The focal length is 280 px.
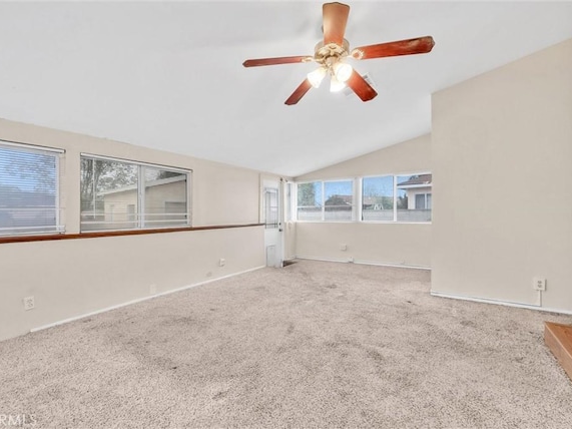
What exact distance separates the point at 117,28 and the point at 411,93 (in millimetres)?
3321

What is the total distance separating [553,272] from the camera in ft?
10.5

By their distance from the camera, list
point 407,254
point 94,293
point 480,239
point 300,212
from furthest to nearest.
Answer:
1. point 300,212
2. point 407,254
3. point 480,239
4. point 94,293

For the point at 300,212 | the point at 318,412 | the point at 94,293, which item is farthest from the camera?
the point at 300,212

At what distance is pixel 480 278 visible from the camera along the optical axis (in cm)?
354

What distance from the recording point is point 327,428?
143cm

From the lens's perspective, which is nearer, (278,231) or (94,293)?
(94,293)

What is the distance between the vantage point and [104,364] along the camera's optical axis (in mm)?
1951

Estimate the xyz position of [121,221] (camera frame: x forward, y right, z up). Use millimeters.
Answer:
(3344, -2041, -80)

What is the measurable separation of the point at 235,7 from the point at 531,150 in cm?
350

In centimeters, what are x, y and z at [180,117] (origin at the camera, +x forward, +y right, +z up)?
(297, -115, 105)

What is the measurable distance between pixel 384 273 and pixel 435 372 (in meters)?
3.28

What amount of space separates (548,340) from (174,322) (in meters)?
3.25

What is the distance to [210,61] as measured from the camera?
2.22 m

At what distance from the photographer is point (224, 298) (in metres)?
3.55

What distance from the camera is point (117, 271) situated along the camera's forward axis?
124 inches

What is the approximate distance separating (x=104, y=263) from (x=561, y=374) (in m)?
4.06

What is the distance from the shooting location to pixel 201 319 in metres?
2.84

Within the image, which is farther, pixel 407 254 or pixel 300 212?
pixel 300 212

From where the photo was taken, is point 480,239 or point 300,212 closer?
point 480,239

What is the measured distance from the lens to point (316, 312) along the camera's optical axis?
307 cm

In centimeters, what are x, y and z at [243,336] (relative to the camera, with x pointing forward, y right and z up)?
(245, -38, -108)

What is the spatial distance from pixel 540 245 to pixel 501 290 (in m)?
0.66
